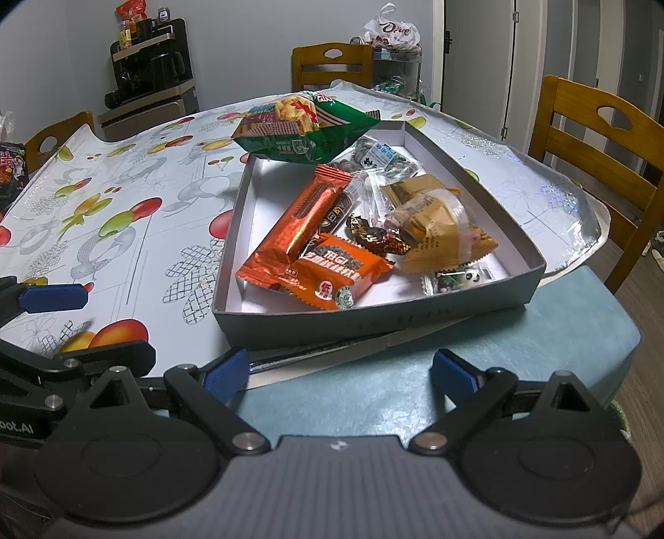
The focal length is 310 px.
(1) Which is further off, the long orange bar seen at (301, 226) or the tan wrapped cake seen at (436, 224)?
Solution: It would be the long orange bar.
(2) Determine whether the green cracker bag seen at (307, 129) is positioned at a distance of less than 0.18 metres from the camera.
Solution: no
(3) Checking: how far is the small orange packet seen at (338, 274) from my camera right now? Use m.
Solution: Around 0.176 metres.
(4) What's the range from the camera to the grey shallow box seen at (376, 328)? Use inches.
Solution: Depth: 6.3 inches.
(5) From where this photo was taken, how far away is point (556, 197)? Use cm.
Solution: I'd say 24.5 centimetres.
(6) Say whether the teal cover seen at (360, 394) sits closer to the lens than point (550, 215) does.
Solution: yes
